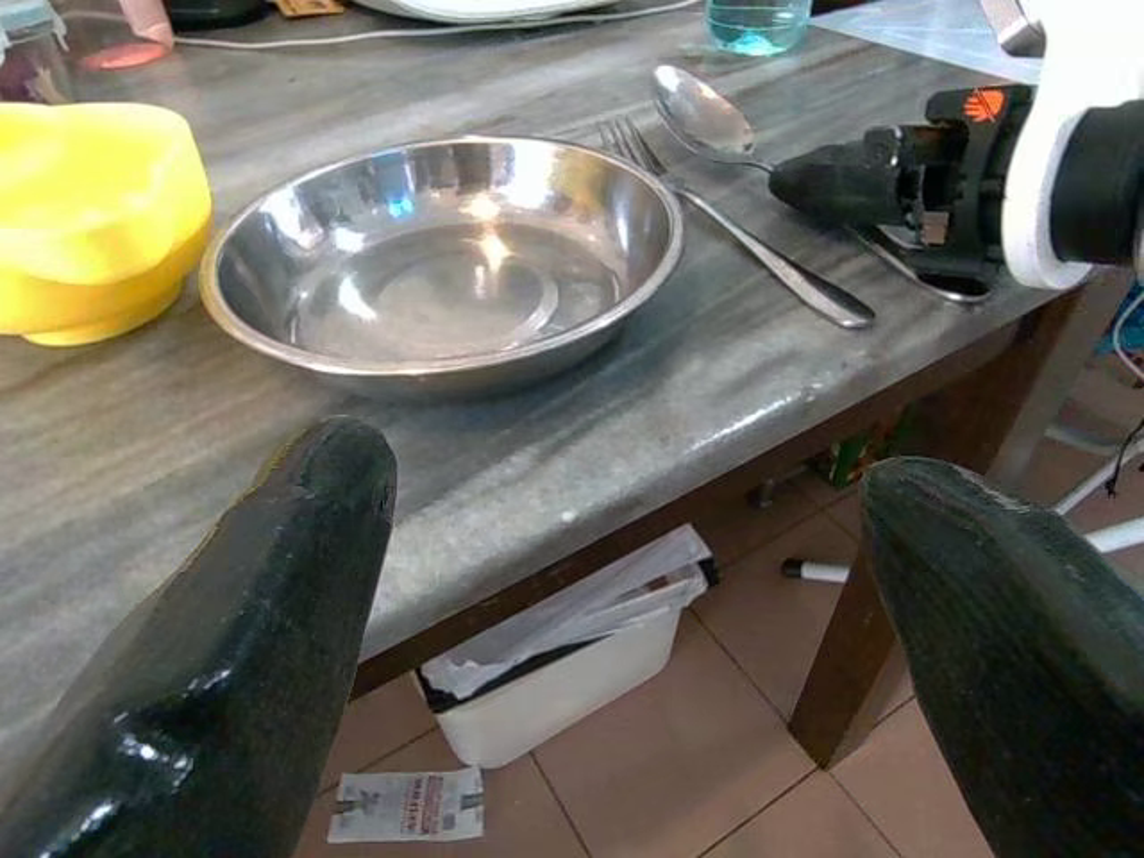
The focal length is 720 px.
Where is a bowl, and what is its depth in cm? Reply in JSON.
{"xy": [438, 251], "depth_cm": 27.6}
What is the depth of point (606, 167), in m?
0.281
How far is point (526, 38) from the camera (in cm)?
51.2
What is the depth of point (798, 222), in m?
0.293
